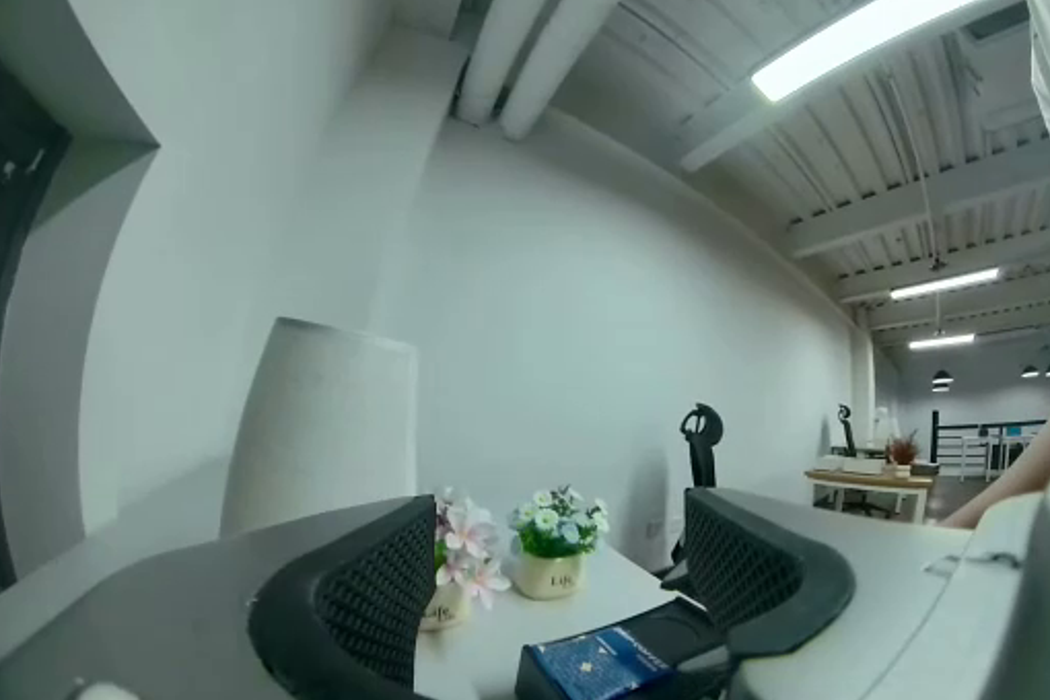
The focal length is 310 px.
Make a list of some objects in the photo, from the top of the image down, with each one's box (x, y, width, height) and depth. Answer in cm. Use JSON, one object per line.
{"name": "white lampshade", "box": [220, 317, 198, 218], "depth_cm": 14.9}
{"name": "potted artificial flower", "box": [511, 486, 98, 113], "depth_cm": 45.3}
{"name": "potted artificial flower", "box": [420, 488, 91, 142], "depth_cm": 31.3}

